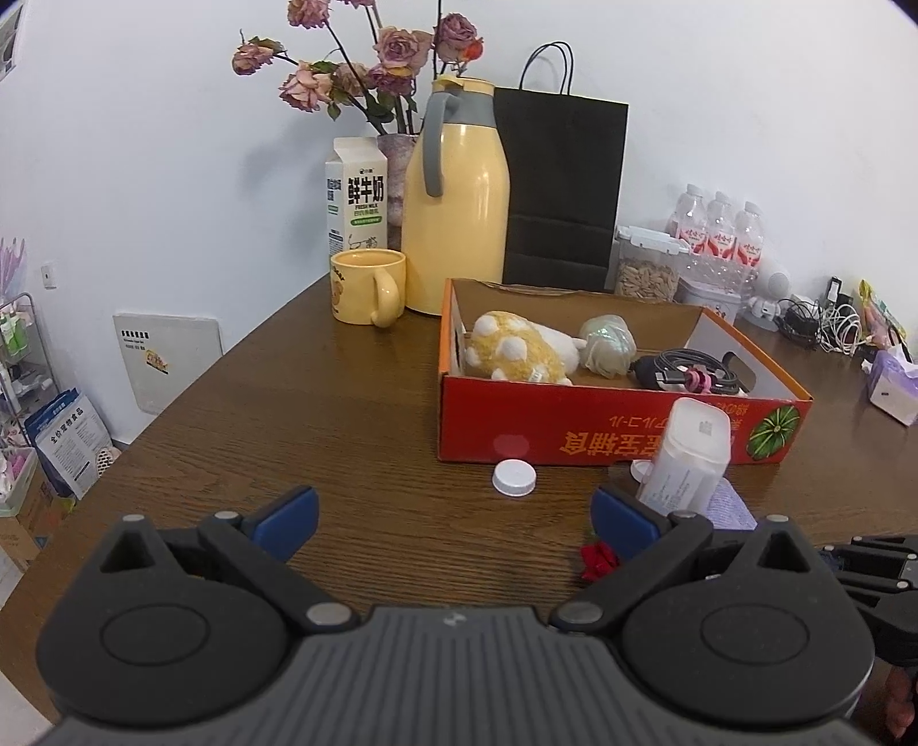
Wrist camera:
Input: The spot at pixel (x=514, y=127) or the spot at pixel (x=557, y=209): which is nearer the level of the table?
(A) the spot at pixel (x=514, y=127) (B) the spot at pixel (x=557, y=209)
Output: B
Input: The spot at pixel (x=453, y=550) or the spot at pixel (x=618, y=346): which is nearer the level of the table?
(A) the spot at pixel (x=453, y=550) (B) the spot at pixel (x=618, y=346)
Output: A
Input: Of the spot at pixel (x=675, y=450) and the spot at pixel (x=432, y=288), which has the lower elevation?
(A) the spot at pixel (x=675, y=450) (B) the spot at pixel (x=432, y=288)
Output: B
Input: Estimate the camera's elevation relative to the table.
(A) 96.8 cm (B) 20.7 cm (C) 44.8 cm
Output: B
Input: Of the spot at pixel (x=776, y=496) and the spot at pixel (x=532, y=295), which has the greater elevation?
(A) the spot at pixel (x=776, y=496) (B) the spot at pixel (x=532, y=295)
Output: B
